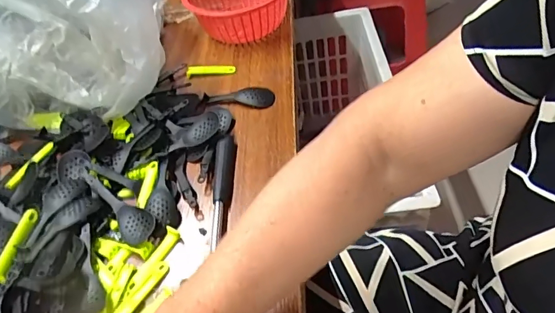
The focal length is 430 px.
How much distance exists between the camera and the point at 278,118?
599mm

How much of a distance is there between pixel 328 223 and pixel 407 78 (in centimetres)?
12.5

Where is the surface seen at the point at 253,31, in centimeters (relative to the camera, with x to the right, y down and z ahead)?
(-3.9, -20.3, 69.5)

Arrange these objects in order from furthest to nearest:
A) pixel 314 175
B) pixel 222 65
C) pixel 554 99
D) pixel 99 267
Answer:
pixel 222 65 > pixel 99 267 > pixel 314 175 > pixel 554 99

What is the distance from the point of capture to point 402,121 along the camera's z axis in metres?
0.308

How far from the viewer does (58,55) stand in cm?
54.2

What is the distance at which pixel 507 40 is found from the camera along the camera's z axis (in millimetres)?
250

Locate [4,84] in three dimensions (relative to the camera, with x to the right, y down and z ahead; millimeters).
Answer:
(-363, -95, 567)

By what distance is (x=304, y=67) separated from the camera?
1.183 meters

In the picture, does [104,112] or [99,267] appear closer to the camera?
[99,267]

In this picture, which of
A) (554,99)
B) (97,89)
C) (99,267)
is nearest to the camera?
(554,99)

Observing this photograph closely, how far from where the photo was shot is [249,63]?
26.54 inches

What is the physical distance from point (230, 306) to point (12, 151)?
0.469 metres

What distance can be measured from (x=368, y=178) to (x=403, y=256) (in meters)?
0.217

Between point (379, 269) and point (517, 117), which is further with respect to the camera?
point (379, 269)

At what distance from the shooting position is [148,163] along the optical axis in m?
0.548

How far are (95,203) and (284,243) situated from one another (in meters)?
0.272

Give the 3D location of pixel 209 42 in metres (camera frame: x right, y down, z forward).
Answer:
(-0.116, -0.193, 0.724)

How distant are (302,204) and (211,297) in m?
0.097

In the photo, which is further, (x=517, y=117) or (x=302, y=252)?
(x=302, y=252)

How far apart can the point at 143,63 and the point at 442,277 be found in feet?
1.431

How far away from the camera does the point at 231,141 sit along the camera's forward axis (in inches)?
21.99

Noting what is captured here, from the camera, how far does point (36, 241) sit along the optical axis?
1.517ft
